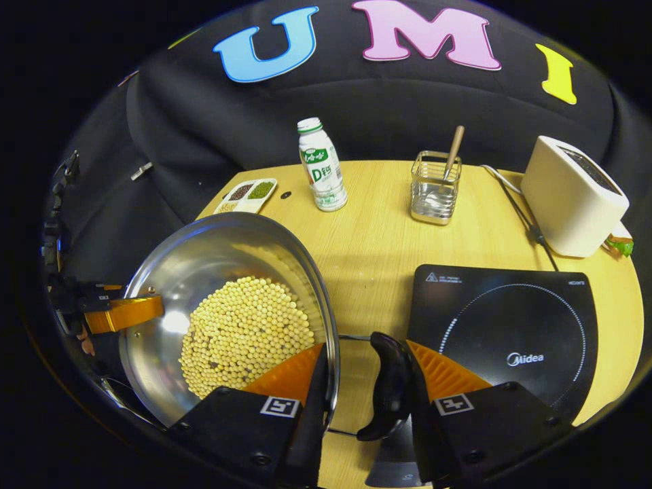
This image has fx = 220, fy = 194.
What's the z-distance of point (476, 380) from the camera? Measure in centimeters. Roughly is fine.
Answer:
6cm
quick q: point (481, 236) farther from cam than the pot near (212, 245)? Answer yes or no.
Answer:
yes
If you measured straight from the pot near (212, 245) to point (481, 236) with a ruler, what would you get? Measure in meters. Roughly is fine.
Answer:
0.39m
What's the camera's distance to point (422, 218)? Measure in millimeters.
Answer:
329mm
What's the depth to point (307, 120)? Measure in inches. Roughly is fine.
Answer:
11in
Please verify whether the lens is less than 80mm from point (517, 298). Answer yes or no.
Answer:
no
